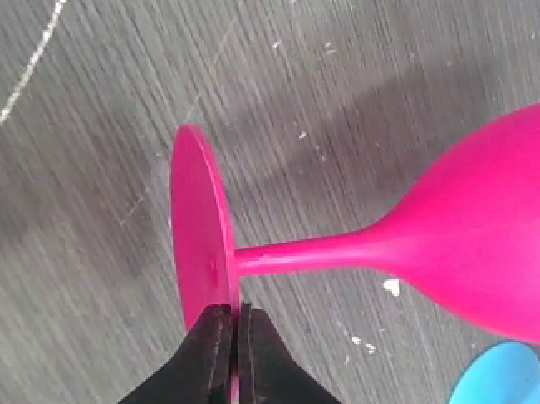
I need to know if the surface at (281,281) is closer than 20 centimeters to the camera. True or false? False
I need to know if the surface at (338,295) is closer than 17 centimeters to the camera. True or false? False
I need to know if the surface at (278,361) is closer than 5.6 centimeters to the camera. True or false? False
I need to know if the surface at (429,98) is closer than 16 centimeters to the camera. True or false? False
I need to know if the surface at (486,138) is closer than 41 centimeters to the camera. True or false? True
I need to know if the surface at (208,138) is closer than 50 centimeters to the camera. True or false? True
